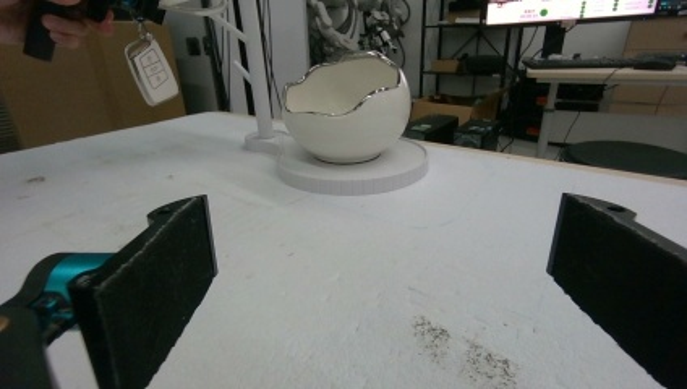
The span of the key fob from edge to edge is 1.3 inches.
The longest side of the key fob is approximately 2.3 inches.
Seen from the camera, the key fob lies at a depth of 13.9 inches.
